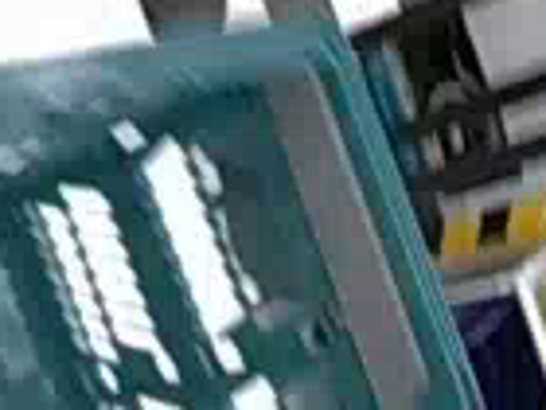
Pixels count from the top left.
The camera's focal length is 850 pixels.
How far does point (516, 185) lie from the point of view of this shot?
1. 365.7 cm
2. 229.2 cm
2. 229.2 cm
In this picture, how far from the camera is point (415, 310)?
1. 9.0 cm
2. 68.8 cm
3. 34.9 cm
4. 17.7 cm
3. 34.9 cm
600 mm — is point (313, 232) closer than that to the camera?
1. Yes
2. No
1. Yes
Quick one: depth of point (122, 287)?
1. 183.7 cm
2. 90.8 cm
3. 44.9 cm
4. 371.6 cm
3. 44.9 cm
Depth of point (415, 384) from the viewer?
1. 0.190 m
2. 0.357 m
2. 0.357 m
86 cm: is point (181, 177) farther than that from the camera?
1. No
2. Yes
1. No
